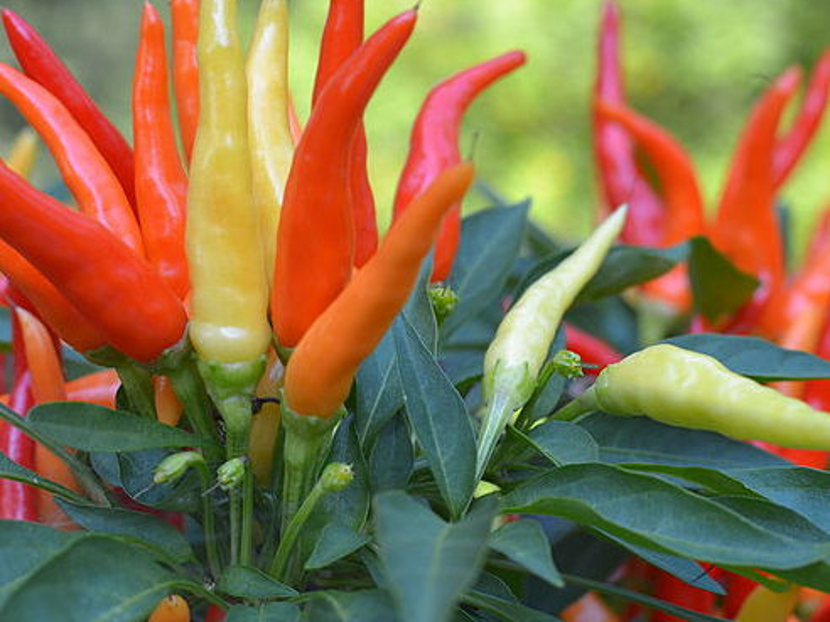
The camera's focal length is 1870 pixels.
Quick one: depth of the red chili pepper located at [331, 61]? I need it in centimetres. approx. 29.1 cm
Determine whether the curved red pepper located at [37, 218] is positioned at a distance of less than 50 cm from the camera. yes
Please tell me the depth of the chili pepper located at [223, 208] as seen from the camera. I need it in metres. approx. 0.268 m
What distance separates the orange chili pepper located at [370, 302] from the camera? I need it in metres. approx. 0.249 m
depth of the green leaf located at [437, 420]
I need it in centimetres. approx. 26.3 cm
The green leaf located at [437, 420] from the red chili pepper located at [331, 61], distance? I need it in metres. approx. 0.062 m
